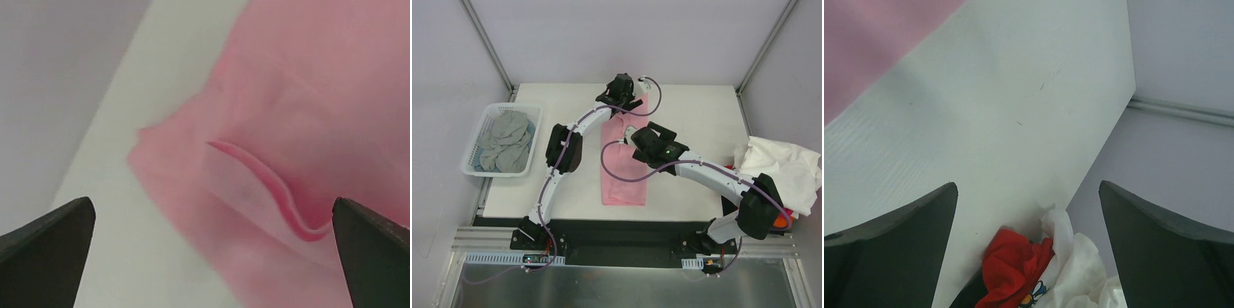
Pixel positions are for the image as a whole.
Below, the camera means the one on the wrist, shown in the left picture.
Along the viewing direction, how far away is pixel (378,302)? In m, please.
0.108 m
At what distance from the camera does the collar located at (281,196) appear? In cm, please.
23.1 cm
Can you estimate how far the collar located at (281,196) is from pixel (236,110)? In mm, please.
61 mm
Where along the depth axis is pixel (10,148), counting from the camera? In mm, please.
328 mm
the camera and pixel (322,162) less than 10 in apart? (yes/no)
yes
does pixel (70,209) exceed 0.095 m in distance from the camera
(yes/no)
yes
